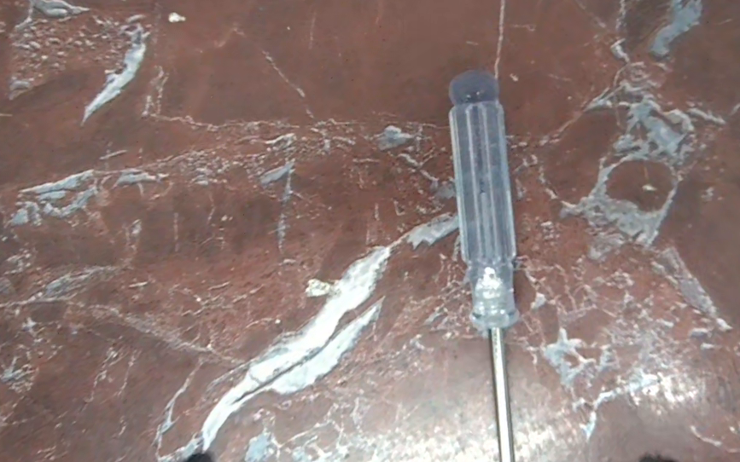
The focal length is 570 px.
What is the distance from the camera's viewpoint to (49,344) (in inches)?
8.75

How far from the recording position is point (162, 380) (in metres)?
0.22

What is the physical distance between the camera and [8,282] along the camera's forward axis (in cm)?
22.3

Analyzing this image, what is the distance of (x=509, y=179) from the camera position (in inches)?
6.99

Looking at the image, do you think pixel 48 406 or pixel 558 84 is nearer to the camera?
pixel 558 84

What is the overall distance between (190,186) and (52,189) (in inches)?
2.02

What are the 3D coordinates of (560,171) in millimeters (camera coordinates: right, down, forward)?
(63, -19, 183)

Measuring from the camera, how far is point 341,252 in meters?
0.20

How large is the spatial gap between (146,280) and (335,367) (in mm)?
72

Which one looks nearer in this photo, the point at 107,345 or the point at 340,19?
the point at 340,19

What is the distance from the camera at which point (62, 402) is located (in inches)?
8.80

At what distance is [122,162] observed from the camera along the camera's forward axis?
0.691 feet

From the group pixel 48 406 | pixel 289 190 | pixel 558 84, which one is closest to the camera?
pixel 558 84

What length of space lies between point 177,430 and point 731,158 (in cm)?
20.5

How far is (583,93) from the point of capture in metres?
0.18

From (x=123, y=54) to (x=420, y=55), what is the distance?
0.10m

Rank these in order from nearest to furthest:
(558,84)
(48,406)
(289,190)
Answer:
(558,84) → (289,190) → (48,406)

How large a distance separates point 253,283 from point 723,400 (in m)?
0.16

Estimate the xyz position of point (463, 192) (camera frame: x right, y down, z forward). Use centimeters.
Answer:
(3.0, -1.2, 18.0)

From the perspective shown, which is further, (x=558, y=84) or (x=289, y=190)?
(x=289, y=190)

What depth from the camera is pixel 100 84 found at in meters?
0.21

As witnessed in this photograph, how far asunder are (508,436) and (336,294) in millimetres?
69

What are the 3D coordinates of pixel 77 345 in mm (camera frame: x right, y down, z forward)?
(-102, 36, 220)
